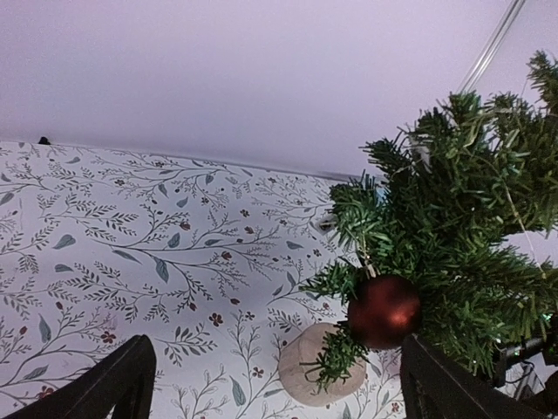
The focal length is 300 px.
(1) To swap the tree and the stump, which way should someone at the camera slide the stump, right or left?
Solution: right
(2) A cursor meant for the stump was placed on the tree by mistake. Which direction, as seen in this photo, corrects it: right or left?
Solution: left
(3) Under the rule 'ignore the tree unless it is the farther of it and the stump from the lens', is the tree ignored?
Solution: yes
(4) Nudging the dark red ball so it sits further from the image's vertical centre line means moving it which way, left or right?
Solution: right
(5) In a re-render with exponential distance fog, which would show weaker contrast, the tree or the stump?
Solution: the stump
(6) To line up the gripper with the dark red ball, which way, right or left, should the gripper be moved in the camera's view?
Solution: right
